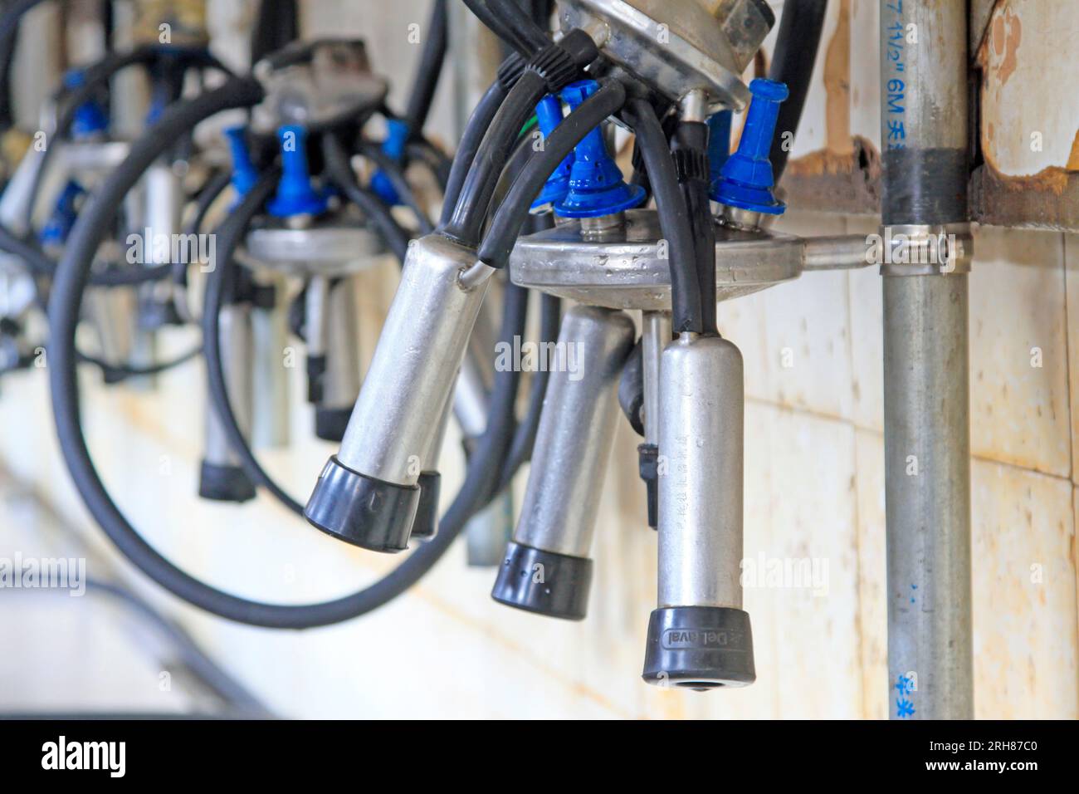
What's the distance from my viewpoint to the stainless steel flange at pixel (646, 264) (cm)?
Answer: 99.0
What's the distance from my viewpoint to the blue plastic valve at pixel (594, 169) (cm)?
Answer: 103.2
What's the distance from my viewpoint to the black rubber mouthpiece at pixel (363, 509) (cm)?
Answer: 95.5
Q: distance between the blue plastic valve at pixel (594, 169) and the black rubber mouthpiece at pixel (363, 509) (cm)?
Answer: 22.8
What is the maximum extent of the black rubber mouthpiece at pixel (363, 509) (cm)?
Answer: 5.2
